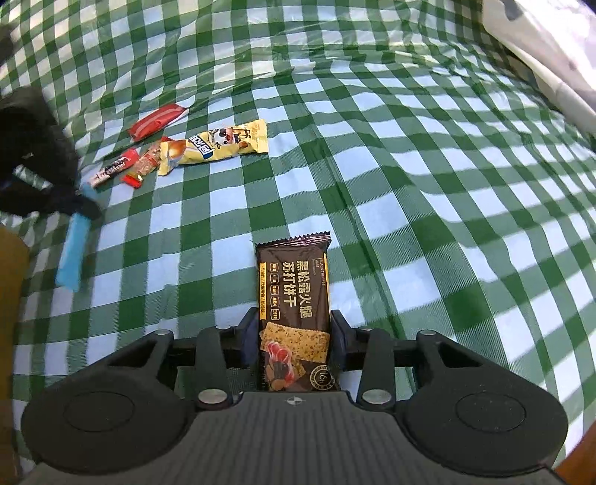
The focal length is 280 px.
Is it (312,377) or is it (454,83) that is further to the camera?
(454,83)

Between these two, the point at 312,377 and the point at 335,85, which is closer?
the point at 312,377

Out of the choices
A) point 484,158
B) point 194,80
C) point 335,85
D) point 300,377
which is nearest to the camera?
point 300,377

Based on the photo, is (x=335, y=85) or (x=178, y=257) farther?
(x=335, y=85)

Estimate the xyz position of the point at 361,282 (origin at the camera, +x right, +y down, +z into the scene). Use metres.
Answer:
(0.043, 0.022, 0.178)

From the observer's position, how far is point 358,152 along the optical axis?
24.3 centimetres

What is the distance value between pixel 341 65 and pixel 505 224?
0.333 metres

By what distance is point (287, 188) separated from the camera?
230 mm

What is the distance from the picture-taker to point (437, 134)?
25.8cm

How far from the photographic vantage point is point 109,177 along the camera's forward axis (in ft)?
0.874

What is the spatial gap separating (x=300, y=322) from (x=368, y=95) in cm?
30.2

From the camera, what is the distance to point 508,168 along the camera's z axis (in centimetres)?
22.9

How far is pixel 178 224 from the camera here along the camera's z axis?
0.729 ft

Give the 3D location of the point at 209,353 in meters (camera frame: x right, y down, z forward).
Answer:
(-0.025, 0.031, 0.076)

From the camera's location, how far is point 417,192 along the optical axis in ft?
0.682

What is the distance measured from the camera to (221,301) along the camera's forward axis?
0.588 feet

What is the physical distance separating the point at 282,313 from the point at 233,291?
0.192 feet

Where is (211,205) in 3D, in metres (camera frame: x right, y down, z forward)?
(-0.072, -0.038, 0.230)

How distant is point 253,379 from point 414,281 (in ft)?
0.386

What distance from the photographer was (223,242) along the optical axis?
20.6cm

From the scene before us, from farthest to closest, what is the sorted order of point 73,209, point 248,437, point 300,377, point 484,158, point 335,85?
point 335,85
point 484,158
point 73,209
point 300,377
point 248,437

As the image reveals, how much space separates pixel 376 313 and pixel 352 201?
0.301 feet

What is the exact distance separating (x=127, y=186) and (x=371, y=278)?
26.0cm
